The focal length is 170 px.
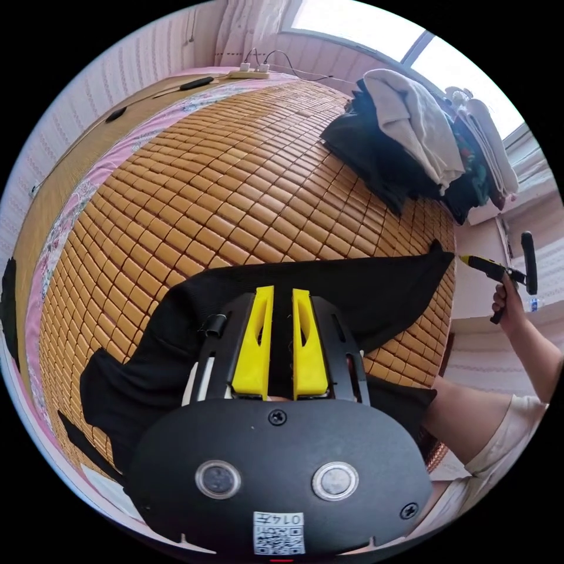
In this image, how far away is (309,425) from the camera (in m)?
0.043

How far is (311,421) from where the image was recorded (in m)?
0.044

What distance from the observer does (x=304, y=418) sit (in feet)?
0.149

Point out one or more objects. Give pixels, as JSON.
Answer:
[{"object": "bamboo mat", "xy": [206, 177]}, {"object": "black long sleeve", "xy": [364, 287]}, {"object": "power strip", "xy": [250, 74]}]

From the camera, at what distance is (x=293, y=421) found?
0.045m
